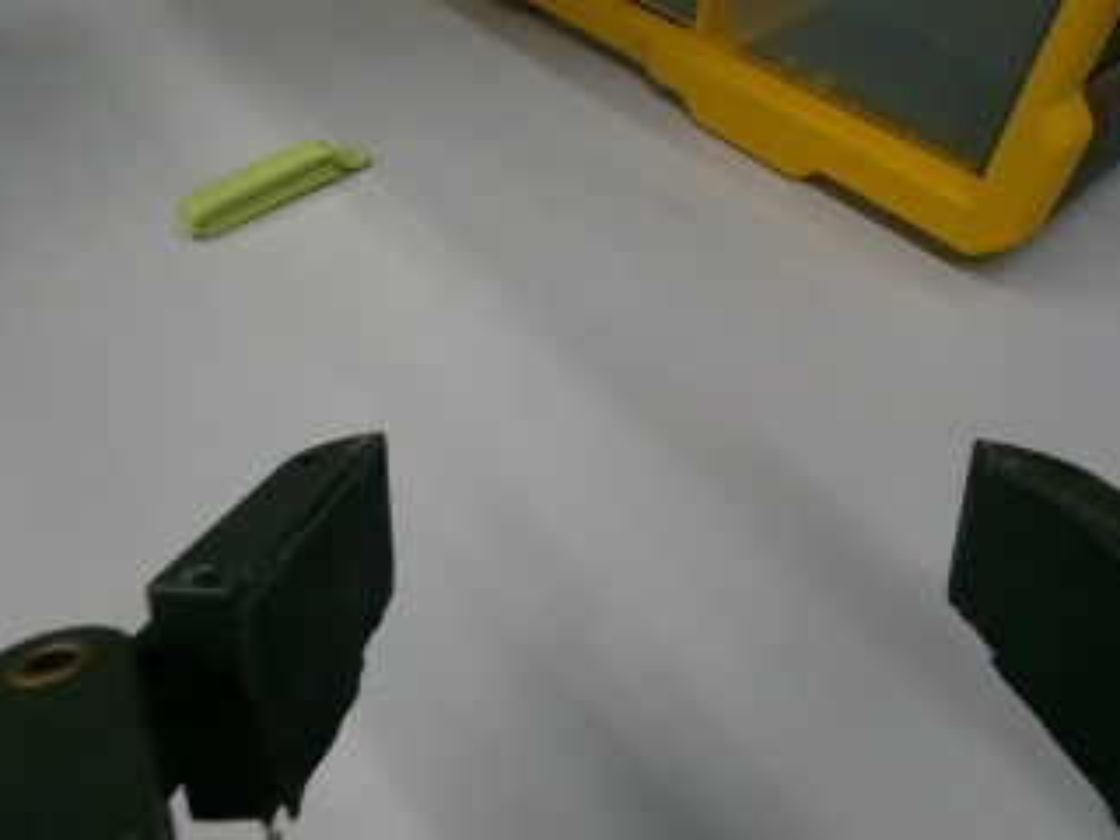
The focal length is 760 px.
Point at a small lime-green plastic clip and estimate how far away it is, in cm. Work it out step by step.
Pixel: (306, 166)
Edge pixels: (179, 224), (344, 147)
Span in the image = sqrt((344 - 179)**2 + (224 - 147)**2) = 182 px
True span ~ 6.1 cm
Depth = focal length * true span / span in the image = 760 * 6.1 / 182 = 25.5 cm
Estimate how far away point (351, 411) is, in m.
0.206
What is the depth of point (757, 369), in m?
0.213
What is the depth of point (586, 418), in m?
0.204
